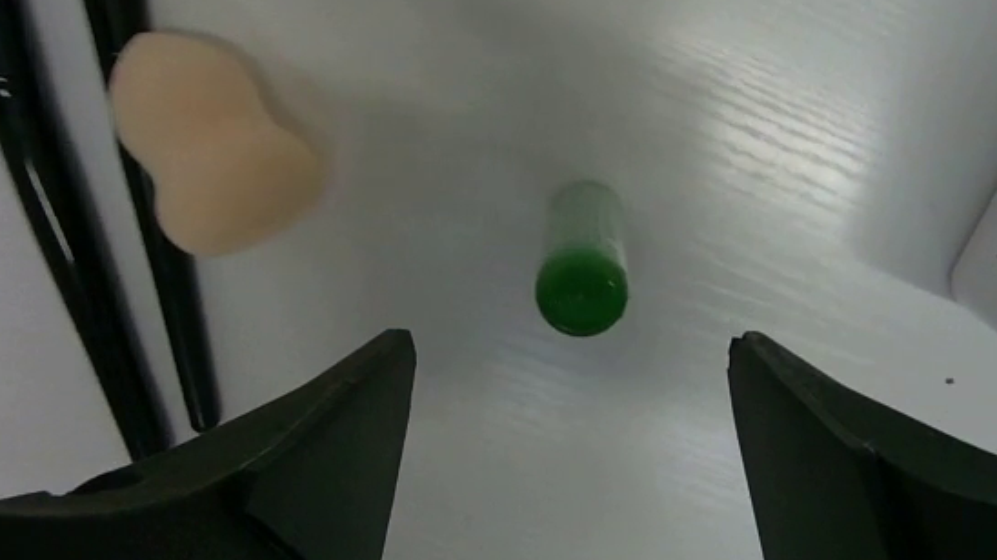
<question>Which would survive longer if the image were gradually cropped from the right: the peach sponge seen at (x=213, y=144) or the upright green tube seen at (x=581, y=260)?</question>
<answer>The peach sponge</answer>
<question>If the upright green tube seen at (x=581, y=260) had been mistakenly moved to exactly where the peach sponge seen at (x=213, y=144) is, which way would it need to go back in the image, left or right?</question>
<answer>Right</answer>
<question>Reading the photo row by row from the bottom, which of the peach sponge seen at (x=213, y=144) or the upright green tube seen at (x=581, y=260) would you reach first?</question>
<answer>The upright green tube</answer>
